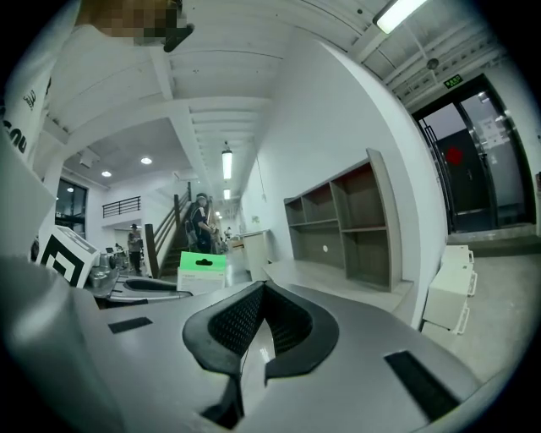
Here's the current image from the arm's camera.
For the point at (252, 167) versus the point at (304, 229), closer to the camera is the point at (304, 229).
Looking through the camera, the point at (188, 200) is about 13ft away.
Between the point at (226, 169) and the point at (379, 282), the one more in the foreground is the point at (379, 282).
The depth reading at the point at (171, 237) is 10ft.
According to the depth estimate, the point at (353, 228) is 2ft from the camera.
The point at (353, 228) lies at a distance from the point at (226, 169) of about 8ft.
